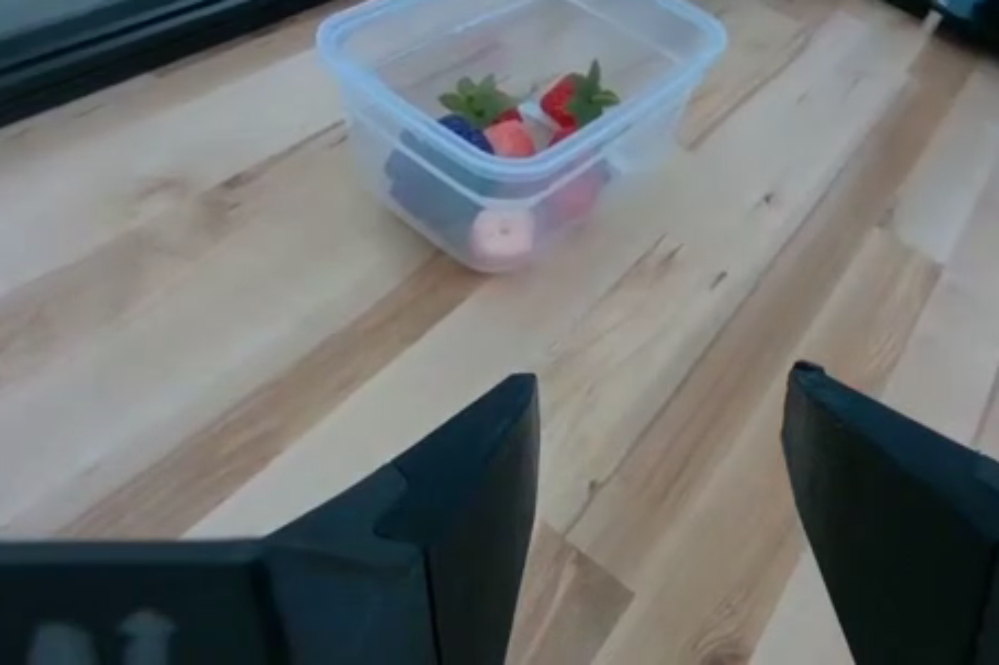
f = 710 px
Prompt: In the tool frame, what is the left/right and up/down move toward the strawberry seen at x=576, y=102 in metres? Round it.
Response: Left: 0.02 m, up: 0.01 m.

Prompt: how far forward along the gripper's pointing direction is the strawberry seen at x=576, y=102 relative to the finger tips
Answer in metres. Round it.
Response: 0.30 m.

